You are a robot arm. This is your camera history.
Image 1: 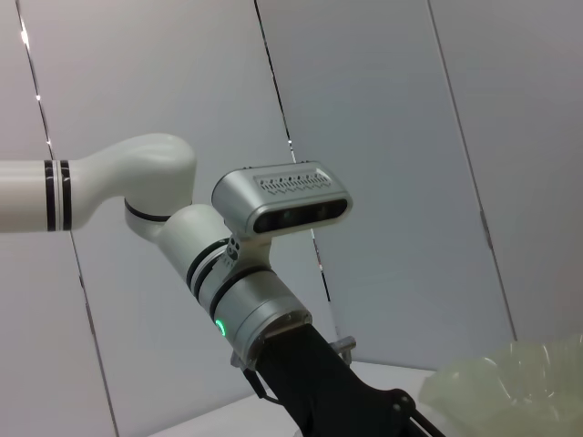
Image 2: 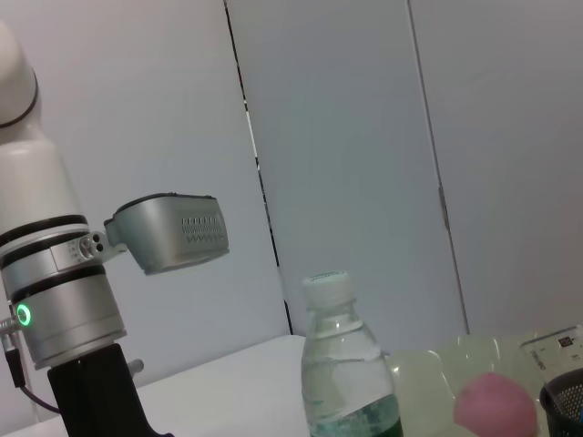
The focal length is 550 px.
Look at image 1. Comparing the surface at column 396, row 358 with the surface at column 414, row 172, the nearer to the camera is the surface at column 414, row 172.
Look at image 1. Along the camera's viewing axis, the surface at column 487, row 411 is 0.569 m out.
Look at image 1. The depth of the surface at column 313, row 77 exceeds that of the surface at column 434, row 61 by 0.234 m.
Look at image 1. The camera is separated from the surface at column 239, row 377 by 0.924 m.
